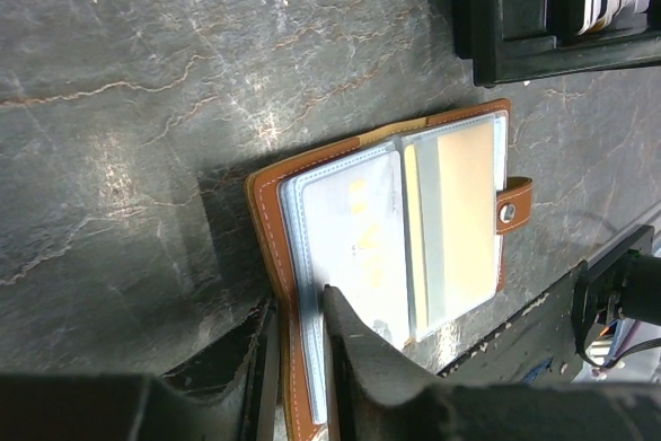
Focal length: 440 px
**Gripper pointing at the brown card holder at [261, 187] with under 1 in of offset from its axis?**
no

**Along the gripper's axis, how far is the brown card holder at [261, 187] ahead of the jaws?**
about 1.3 cm

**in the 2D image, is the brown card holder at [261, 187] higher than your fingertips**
yes

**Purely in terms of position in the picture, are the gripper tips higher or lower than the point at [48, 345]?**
higher

